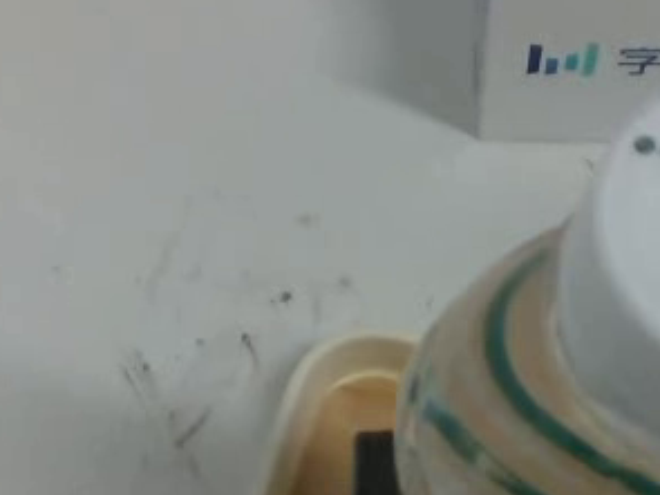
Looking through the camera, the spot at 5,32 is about 0.398 metres away.
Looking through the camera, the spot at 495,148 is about 0.374 metres away.
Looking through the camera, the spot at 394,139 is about 0.377 metres away.
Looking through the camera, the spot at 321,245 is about 0.364 metres away.
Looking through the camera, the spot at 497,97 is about 0.355 metres away.
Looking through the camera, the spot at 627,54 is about 0.336 metres away.
